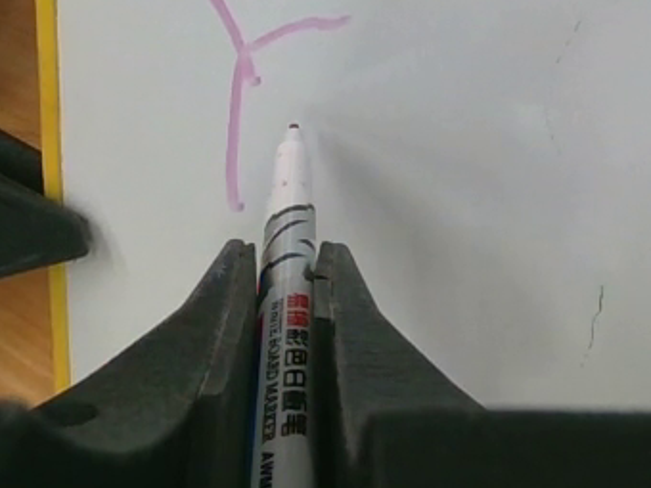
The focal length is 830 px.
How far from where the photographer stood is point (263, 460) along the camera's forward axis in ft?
0.327

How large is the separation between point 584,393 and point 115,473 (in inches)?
7.31

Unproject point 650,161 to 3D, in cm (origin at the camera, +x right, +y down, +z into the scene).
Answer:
(7.1, -1.8, 18.0)

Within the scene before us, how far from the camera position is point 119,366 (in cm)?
9.3

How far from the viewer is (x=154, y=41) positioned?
20.5 cm

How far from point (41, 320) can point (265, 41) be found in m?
0.223

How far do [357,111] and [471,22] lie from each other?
0.117 ft

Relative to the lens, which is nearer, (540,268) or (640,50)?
(640,50)

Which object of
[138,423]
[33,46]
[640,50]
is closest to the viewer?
[138,423]

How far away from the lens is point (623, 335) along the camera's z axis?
20.2 centimetres

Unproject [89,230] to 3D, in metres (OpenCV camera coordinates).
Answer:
(-0.070, -0.004, 0.243)

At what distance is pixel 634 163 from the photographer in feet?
0.593

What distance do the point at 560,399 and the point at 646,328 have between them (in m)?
0.032

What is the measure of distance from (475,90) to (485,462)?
159 mm

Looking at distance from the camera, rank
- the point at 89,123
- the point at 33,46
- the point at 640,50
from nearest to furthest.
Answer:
the point at 640,50 → the point at 89,123 → the point at 33,46

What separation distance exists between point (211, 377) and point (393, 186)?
121 mm

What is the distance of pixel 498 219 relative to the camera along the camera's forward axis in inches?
7.82

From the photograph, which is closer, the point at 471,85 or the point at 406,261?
the point at 471,85

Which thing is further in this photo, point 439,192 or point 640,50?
point 439,192

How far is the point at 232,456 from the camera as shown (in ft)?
0.312

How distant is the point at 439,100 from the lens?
0.189 metres

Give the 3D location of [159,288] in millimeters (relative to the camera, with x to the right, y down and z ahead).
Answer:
(-49, 13, 247)

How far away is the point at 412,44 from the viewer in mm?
184
